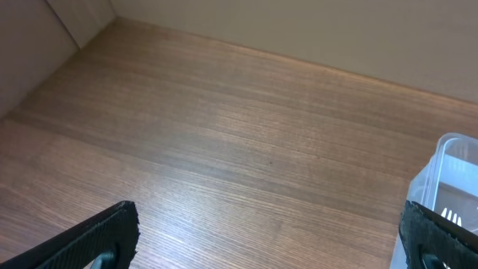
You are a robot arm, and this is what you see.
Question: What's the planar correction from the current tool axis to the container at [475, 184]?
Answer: Right 0.250 metres; down 0.147 metres

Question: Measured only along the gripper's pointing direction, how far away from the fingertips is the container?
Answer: 0.191 metres

